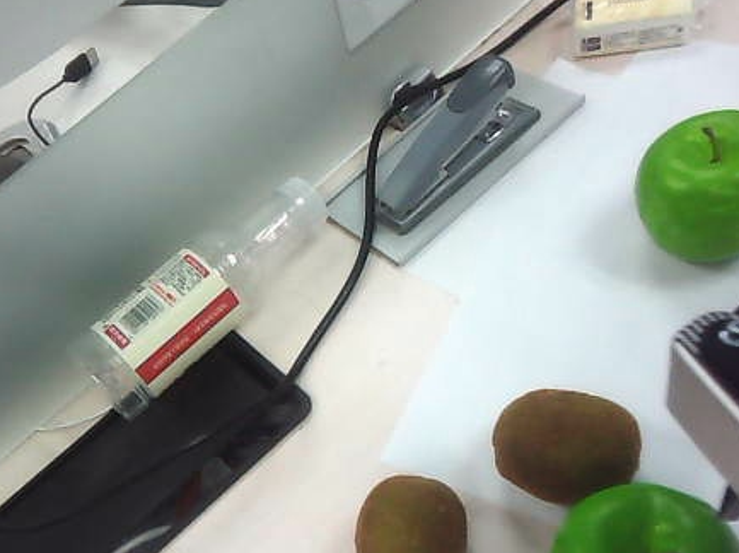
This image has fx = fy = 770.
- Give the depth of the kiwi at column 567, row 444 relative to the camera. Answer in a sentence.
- I'd say 15.1 inches.
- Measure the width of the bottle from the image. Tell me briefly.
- 2.4 inches, roughly.
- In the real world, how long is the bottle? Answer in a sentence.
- It comes to about 7.8 inches.
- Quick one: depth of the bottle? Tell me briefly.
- Somewhere near 19.7 inches.
